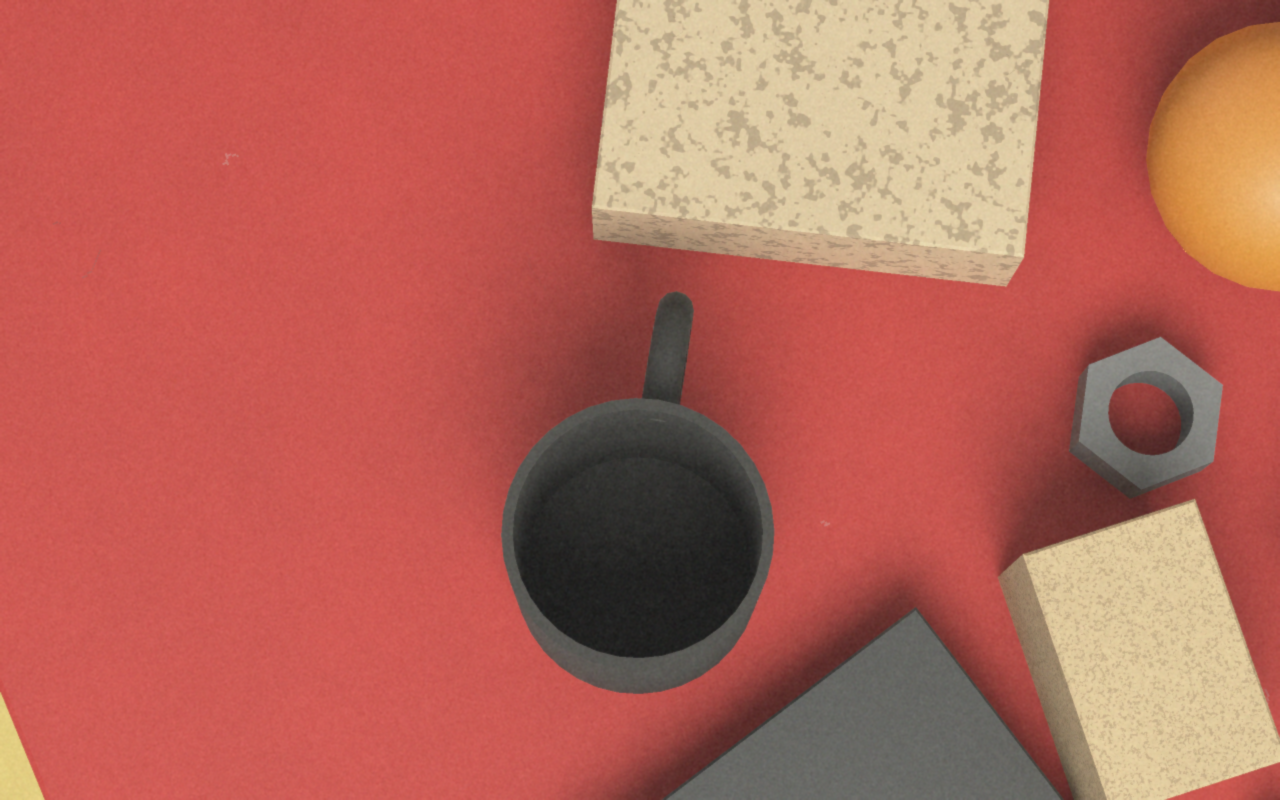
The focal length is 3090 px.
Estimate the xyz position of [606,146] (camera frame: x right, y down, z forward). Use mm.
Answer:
(-9, -71, 866)

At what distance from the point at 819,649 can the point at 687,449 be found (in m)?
0.077

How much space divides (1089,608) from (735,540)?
11.1 centimetres

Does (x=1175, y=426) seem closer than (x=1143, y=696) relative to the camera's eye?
No

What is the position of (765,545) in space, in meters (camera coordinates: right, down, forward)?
(0.033, 0.038, 0.799)

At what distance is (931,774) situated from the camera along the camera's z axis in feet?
2.806

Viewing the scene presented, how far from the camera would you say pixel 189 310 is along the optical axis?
90.1cm

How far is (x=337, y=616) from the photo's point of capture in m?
0.886

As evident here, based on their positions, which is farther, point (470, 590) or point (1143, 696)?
point (470, 590)

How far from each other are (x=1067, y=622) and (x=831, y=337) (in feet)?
0.400

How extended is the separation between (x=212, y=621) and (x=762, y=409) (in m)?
0.170

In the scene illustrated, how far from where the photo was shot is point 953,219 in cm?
86.2

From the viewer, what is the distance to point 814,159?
865 millimetres

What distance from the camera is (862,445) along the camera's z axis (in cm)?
89.5

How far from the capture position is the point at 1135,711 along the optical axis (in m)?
0.823

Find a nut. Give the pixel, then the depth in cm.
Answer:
[1167, 377], 88.1 cm

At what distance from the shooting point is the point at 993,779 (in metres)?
0.855
